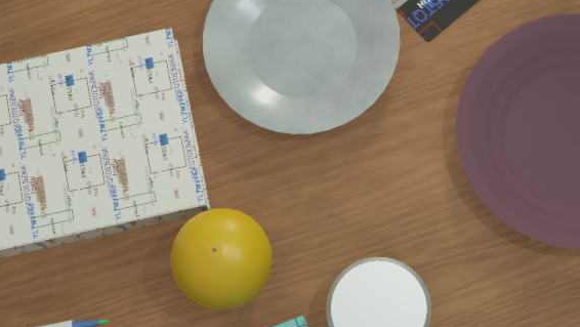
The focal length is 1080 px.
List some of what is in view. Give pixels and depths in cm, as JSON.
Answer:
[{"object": "plate", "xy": [579, 131], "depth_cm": 91.8}, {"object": "book", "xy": [53, 150], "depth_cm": 92.4}]

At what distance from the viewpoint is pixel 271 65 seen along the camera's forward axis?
95.5cm

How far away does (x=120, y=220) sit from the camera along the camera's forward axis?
904mm

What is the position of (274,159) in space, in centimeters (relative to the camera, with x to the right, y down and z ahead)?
(-1.4, -0.4, 93.7)

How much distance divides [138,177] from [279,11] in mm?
196

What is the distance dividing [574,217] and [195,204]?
0.32m

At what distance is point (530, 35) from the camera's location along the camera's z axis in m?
0.93

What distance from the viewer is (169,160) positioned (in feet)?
3.00

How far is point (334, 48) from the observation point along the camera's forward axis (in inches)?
37.58

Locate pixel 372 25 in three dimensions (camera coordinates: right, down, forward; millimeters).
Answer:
(72, -121, 950)

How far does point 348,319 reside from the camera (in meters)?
0.86

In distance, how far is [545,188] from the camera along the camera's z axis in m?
0.91

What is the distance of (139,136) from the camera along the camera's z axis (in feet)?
3.02
